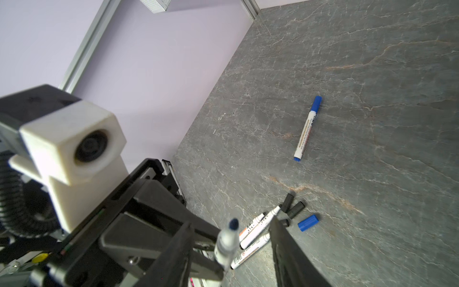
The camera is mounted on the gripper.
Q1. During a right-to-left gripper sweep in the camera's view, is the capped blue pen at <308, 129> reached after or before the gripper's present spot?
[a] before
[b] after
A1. [a] before

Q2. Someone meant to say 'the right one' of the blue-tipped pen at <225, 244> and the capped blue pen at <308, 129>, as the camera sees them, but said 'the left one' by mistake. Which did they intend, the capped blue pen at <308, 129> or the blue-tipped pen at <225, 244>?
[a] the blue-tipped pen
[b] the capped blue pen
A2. [b] the capped blue pen

